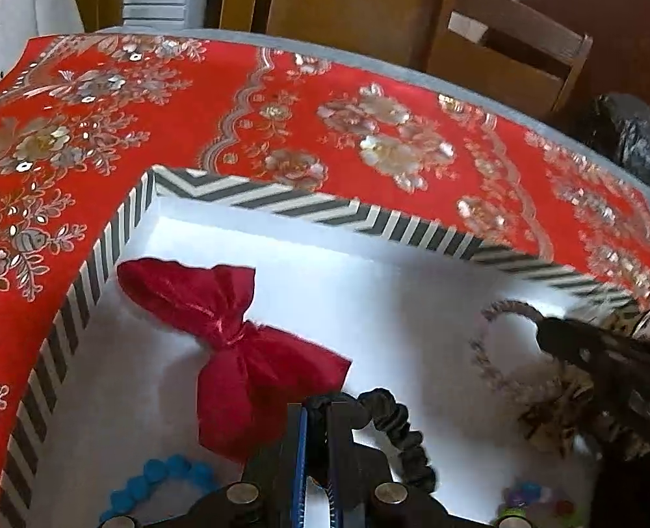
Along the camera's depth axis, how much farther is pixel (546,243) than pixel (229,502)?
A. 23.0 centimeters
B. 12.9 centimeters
A
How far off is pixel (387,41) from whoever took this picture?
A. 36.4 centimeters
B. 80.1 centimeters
B
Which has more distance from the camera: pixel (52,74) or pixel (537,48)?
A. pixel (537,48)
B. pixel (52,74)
A
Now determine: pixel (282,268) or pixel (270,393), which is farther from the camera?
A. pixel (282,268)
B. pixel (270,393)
A
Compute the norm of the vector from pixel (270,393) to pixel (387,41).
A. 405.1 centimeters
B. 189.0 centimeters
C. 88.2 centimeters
C
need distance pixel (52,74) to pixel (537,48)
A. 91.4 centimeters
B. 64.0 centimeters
A
